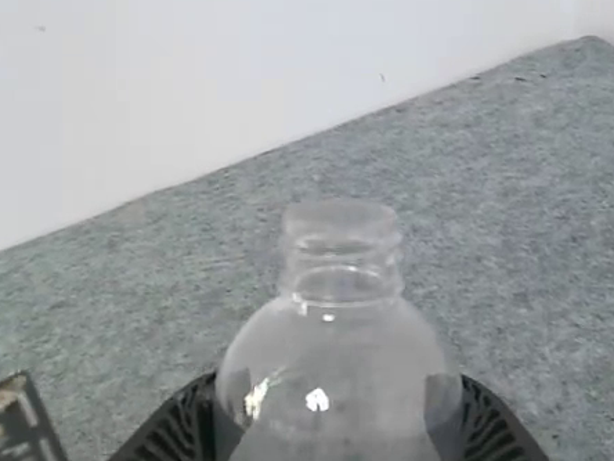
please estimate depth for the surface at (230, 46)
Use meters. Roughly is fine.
0.45 meters
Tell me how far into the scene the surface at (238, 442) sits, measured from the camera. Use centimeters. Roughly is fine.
11 centimeters
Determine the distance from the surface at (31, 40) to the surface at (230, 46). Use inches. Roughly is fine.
5 inches
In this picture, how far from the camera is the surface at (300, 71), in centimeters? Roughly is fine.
47 centimeters
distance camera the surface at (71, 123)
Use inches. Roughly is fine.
17 inches
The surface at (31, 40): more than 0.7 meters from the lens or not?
No
